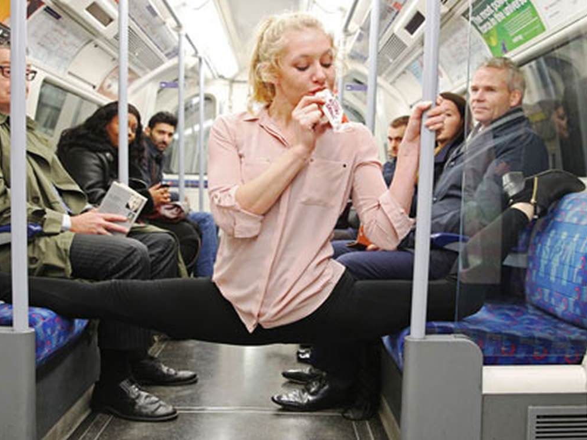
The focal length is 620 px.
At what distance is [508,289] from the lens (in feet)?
6.34

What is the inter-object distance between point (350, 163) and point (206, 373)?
5.18 feet

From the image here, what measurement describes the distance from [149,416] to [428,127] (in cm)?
147

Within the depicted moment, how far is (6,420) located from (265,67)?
1259 millimetres

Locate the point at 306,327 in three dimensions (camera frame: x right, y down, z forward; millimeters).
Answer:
(38, 310, 1804)

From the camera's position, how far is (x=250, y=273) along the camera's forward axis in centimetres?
178

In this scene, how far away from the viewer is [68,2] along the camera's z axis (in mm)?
4456

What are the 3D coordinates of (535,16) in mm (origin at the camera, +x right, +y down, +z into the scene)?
(814, -686, 2106)

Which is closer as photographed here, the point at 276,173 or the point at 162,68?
the point at 276,173

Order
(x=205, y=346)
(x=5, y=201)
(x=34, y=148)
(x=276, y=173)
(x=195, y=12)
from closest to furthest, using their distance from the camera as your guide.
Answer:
(x=276, y=173), (x=5, y=201), (x=34, y=148), (x=205, y=346), (x=195, y=12)

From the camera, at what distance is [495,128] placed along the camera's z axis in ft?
6.26

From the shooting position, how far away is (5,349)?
5.83 feet

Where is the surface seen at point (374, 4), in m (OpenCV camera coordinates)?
(0.41, -1.08, 3.13)

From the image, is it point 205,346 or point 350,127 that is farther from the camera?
point 205,346

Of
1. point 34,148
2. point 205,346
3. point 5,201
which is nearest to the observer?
point 5,201

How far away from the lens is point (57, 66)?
4.93 metres

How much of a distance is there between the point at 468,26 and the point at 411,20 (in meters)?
3.14

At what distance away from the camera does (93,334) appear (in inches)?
103

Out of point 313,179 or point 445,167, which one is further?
point 445,167

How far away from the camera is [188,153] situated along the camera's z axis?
9.76 m

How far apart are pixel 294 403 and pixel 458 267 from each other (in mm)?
937

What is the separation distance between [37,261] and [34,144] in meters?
0.64

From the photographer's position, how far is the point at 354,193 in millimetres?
1907
